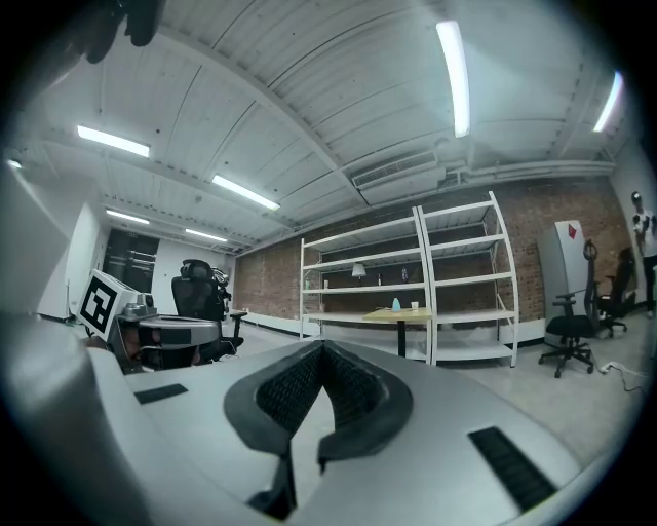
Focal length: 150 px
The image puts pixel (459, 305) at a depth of 1.8 m.
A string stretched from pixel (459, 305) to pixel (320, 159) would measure 2.9 m.
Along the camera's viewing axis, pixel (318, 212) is 3.5 m out.
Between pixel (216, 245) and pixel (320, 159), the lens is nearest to pixel (320, 159).
